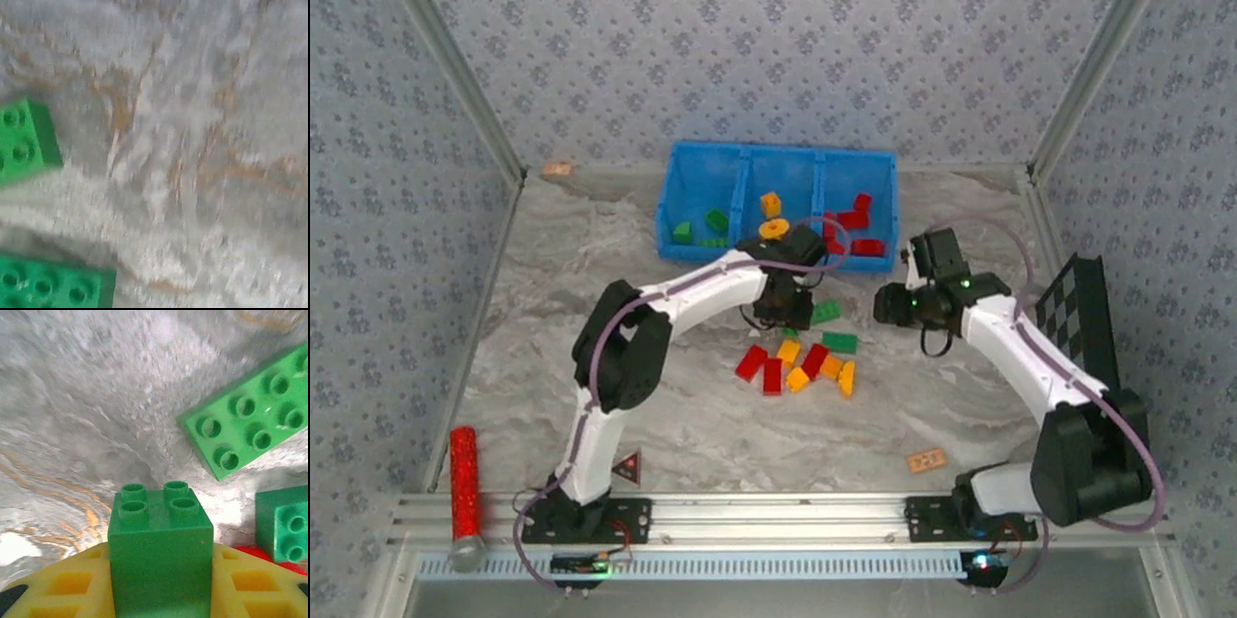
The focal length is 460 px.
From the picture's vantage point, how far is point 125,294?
206 mm

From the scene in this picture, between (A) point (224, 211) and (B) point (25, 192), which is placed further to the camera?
(B) point (25, 192)

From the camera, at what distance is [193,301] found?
7.77 inches

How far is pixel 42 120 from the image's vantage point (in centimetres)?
21.4

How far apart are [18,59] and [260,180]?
0.430 feet

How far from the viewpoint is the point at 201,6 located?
0.210 metres

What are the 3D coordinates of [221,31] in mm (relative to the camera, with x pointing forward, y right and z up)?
(207, 30, 53)

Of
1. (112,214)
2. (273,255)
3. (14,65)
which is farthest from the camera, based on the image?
(14,65)

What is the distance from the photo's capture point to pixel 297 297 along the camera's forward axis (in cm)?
18.6

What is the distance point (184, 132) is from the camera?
0.206 meters

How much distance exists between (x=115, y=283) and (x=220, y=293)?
0.158 ft

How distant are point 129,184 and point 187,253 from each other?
0.041m

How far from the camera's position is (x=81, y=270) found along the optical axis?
0.197 m

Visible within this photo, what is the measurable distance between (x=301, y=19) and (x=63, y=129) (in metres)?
0.117

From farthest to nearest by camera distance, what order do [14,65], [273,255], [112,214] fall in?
[14,65]
[112,214]
[273,255]

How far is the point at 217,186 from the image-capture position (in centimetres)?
20.0

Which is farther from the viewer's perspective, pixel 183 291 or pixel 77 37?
pixel 77 37

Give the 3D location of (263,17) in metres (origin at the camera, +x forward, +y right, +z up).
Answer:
(0.202, 0.047, 0.058)

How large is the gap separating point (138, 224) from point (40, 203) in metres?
0.050

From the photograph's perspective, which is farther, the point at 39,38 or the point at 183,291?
the point at 39,38

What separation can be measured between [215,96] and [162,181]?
44mm

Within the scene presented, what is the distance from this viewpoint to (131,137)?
0.213 metres

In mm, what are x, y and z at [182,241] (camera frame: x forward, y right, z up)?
(202, 13, -39)
